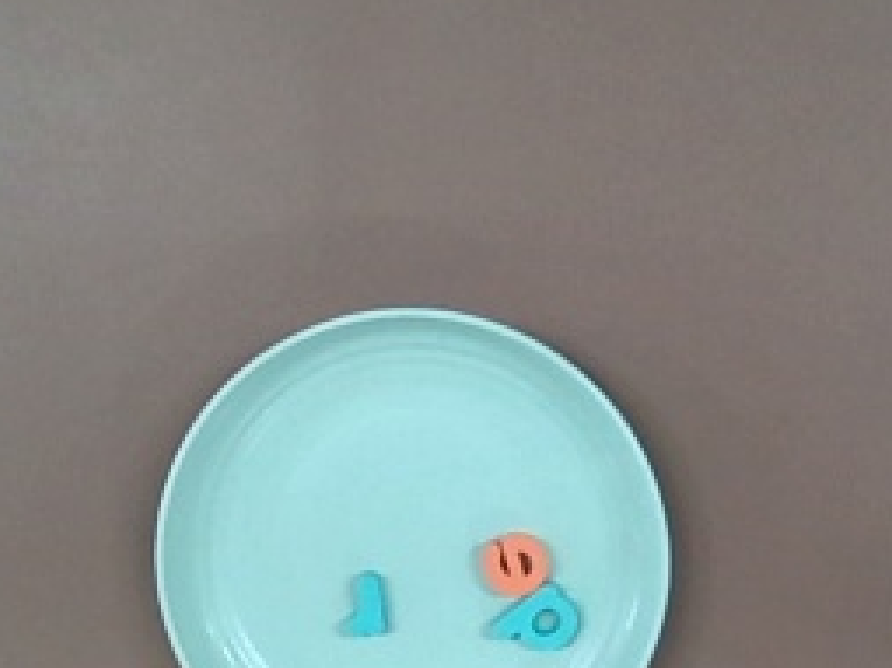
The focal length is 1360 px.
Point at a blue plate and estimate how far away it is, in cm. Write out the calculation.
Pixel: (348, 477)
Opposite edges: (159, 559), (669, 559)
Apparent span = 669 - 159 = 510 px
Actual span ≈ 19.9 cm
Depth = focal length * actual span / apparent span = 1360 * 19.9 / 510 = 53.1 cm
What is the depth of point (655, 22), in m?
0.51
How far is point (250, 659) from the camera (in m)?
0.55
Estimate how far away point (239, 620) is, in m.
0.55
